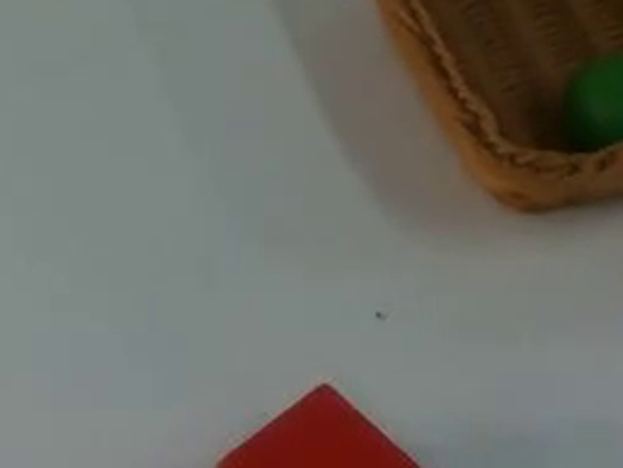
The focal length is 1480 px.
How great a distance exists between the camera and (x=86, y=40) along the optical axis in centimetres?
64.3

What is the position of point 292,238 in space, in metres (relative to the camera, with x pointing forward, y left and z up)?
(0.584, 0.008, -0.002)

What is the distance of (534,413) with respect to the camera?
544mm

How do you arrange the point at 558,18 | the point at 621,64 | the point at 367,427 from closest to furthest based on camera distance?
the point at 367,427 → the point at 621,64 → the point at 558,18

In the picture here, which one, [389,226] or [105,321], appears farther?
[389,226]

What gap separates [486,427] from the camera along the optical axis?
0.538m

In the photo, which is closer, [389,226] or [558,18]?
[389,226]

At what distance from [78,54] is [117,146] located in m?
0.057

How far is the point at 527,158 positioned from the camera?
21.24 inches

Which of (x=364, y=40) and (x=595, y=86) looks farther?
(x=364, y=40)

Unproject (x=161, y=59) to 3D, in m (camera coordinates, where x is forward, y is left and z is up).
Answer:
(0.640, 0.065, 0.076)

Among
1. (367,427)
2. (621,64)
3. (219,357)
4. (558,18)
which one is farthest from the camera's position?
(558,18)

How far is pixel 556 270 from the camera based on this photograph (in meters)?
0.586

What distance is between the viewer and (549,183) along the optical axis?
539 millimetres

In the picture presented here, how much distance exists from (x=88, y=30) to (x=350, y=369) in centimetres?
20.4

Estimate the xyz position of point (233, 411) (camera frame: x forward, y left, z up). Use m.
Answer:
(0.531, 0.028, -0.063)

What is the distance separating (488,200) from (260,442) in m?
0.181

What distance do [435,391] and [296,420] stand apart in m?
0.086

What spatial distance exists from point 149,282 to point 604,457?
0.175 meters

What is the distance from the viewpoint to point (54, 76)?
62.7 cm

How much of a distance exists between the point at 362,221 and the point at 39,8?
0.592 ft

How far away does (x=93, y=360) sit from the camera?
1.764ft

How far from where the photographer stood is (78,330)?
545 mm
